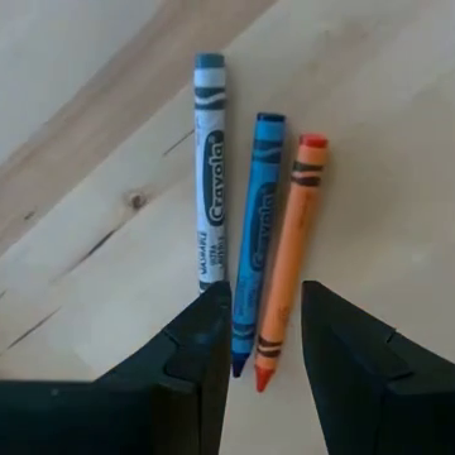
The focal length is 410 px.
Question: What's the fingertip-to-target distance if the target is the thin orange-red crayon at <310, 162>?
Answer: 4.1 centimetres away.

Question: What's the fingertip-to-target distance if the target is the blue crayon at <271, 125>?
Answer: 4.8 centimetres away.

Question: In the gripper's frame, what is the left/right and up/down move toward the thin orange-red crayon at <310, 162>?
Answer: Go 1.2 centimetres to the right and 3.4 centimetres up.

